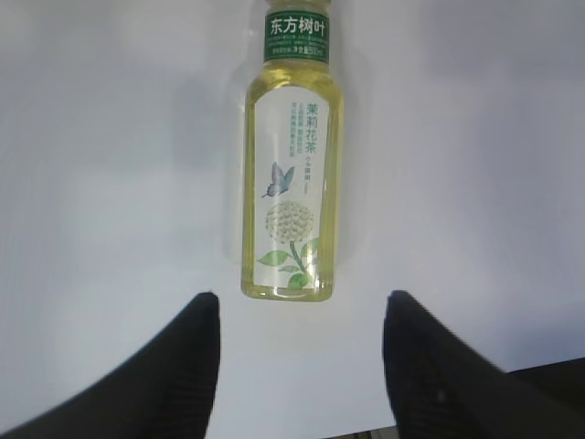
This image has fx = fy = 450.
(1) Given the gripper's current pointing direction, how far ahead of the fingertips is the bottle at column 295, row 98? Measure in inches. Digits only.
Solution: 6.4
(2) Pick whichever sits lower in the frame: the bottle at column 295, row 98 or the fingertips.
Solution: the fingertips
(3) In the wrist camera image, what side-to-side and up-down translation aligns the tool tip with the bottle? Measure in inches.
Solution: left 0.1; up 1.5
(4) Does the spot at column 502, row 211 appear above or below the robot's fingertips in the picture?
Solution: above
